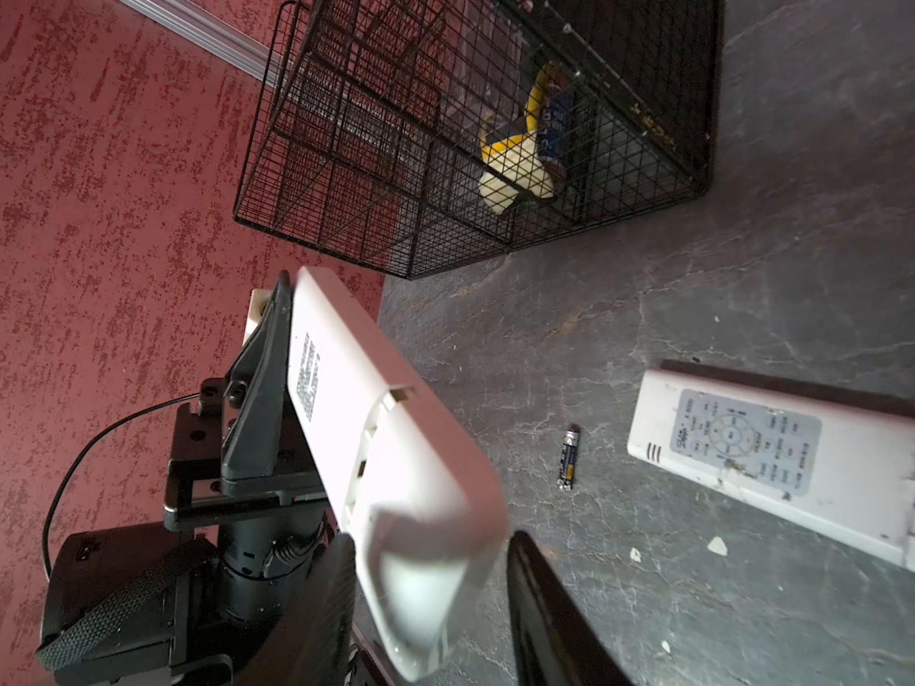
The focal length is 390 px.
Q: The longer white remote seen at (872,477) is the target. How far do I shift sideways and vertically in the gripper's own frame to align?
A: 18.8 centimeters right, then 3.5 centimeters down
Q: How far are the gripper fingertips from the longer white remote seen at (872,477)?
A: Around 19.9 centimeters
